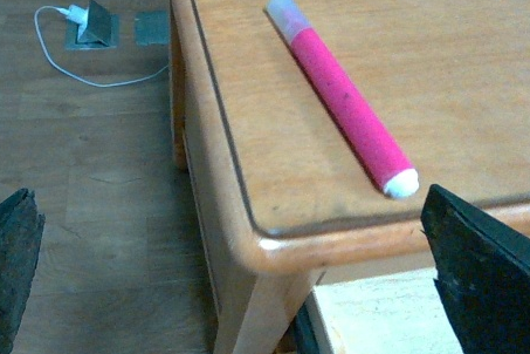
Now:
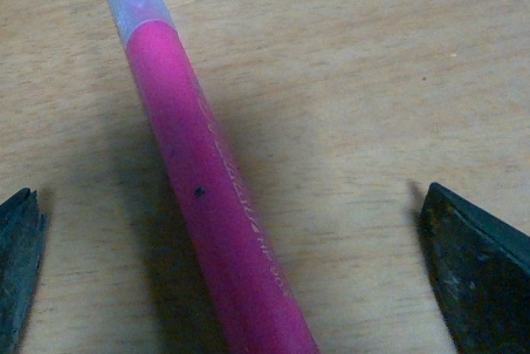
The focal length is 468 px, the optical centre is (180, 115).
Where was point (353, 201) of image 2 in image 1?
[411, 115]
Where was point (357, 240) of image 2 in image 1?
[414, 130]
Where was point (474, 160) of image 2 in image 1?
[467, 103]
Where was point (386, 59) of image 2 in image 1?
[422, 59]
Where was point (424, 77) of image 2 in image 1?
[441, 68]
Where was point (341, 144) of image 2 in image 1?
[402, 93]
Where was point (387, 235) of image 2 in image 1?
[428, 128]
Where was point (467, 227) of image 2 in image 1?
on the gripper
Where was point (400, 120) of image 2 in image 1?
[431, 85]
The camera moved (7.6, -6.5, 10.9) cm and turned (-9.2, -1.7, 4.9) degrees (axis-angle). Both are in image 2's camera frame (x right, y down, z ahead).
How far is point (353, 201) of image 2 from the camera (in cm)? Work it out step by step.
Same point in image 1: (411, 115)
Lens distortion: small
Corrected for the turn = (411, 115) rotated by (9.2, 1.7, -4.9) degrees = (428, 18)
Parallax in y = 18 - 201 = -183 px
Pixels from centre = 18 - 115 = -97 px
Depth = (focal length * move down - pixels from centre * move ahead) / parallax = (468 * (-6.5) - (-97) * 10.9) / (-183) = (-3042 - (-1057.3)) / (-183) = -1984.7 / (-183) = 10.8 cm
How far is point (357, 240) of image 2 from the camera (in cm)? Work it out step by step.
Same point in image 1: (414, 130)
Lens distortion: small
Corrected for the turn = (414, 130) rotated by (9.2, 1.7, -4.9) degrees = (432, 33)
Parallax in y = 33 - 240 = -207 px
Pixels from centre = 33 - 115 = -82 px
Depth = (focal length * move down - pixels from centre * move ahead) / parallax = (468 * (-6.5) - (-82) * 10.9) / (-207) = (-3042 - (-893.8)) / (-207) = -2148.2 / (-207) = 10.4 cm
